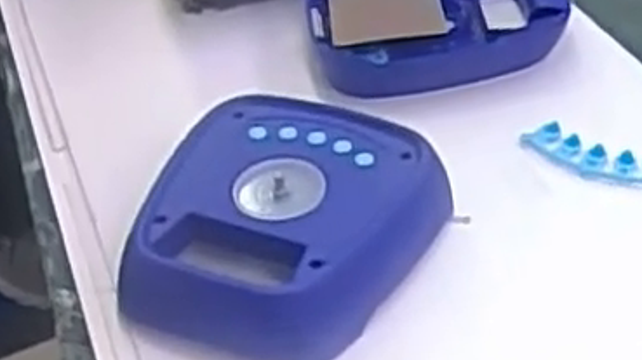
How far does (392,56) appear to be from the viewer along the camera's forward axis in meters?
0.77

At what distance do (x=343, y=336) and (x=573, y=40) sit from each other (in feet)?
0.93

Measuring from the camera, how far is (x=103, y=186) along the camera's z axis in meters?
1.00

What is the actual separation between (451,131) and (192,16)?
0.26 meters

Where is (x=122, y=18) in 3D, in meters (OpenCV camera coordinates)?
(-0.159, -0.130, 0.928)

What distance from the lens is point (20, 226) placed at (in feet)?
4.57

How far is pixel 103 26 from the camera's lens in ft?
3.08

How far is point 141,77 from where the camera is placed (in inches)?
37.10

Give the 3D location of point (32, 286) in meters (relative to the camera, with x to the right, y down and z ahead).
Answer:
(-0.353, 0.129, 1.439)

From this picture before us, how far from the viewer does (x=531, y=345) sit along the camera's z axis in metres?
0.63

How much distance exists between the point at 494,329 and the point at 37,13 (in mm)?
506

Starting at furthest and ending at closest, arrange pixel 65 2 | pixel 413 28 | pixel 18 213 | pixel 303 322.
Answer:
pixel 18 213, pixel 65 2, pixel 413 28, pixel 303 322

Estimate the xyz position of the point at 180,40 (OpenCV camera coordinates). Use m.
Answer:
(-0.111, -0.109, 0.907)

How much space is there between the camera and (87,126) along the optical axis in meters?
0.98

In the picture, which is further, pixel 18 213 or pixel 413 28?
pixel 18 213

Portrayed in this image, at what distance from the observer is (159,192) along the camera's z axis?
2.151ft

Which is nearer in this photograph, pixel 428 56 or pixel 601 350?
pixel 601 350

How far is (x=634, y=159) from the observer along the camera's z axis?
69.1 centimetres

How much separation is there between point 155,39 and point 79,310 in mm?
330

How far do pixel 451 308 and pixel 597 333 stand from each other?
79mm

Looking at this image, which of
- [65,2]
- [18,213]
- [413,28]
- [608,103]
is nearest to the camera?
[608,103]

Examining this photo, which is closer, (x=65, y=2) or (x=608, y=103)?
(x=608, y=103)

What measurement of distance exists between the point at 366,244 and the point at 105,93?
0.41m
